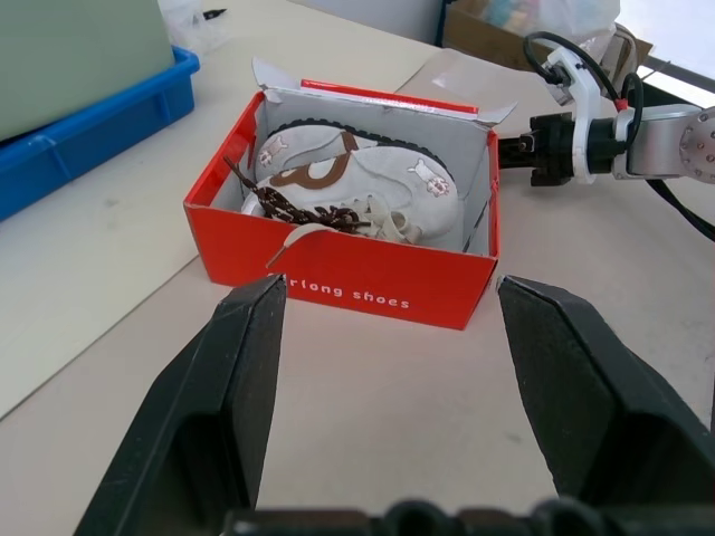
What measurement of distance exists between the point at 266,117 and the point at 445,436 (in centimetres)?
28.9

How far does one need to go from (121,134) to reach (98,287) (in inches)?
6.93

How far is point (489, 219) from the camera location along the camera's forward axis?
0.304 metres

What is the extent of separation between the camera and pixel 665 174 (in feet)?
1.174

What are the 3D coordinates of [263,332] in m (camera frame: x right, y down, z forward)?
(-0.016, 0.011, 0.079)

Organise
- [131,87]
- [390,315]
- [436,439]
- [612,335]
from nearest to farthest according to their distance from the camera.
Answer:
[612,335], [436,439], [390,315], [131,87]

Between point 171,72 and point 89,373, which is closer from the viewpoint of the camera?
point 89,373

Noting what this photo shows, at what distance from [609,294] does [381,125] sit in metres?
0.234

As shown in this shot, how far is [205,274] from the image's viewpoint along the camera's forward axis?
1.128ft

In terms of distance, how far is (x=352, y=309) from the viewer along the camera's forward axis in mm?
331

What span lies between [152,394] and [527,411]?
0.228 ft

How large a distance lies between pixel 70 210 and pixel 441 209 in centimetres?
31.9

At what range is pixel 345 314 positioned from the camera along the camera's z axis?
12.94 inches

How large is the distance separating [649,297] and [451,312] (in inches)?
7.04

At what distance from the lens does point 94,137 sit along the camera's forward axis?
401mm

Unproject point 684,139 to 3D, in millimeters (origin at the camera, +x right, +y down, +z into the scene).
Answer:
(254, -101, 335)

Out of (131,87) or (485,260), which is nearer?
(485,260)

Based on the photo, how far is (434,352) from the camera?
1.022 ft

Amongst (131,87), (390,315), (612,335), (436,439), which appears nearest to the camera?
(612,335)

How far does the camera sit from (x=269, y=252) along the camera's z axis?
30.1 centimetres

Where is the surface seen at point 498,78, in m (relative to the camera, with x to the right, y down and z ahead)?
(0.197, -0.263, 0.599)

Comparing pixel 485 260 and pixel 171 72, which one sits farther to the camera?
pixel 171 72

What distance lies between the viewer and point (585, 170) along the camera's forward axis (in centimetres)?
37.9
